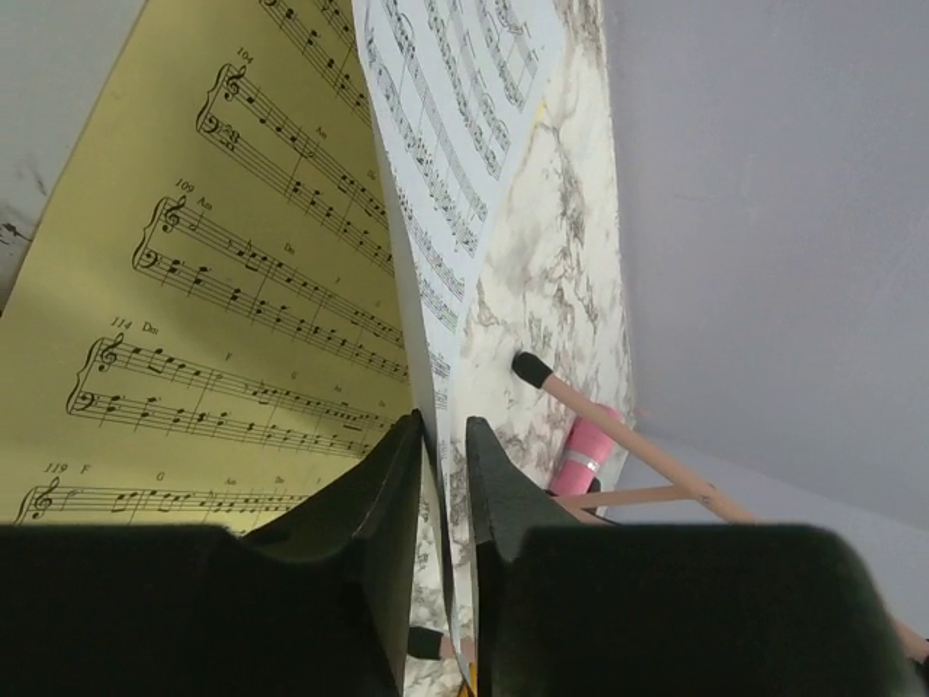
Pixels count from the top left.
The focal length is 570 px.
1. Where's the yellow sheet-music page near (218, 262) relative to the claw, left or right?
left
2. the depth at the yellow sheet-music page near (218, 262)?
17.4 centimetres
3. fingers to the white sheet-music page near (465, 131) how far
17.6 centimetres
